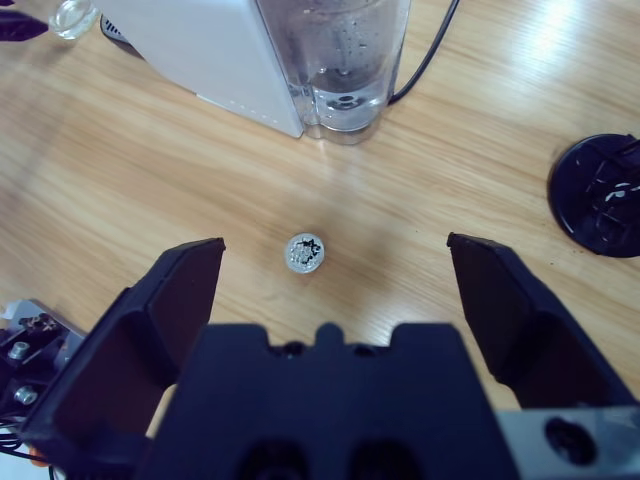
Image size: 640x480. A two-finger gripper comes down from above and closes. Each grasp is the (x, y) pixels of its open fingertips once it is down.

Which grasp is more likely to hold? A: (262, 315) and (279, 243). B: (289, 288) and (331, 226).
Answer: B

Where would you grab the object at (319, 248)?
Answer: [[279, 255], [336, 255]]

